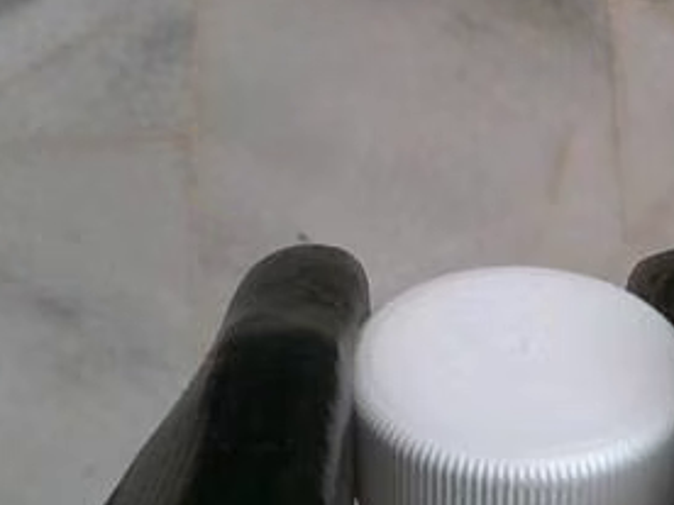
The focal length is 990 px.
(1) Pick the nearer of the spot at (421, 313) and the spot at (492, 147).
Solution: The spot at (421, 313)
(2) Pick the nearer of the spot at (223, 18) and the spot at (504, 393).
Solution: The spot at (504, 393)
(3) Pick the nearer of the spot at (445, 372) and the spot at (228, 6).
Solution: The spot at (445, 372)
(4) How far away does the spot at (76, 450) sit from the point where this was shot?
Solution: 27.2 in
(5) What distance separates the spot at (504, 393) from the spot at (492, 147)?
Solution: 26.2 in
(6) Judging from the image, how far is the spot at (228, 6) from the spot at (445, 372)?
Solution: 27.1 in
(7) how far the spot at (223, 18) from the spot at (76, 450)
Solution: 12.9 in
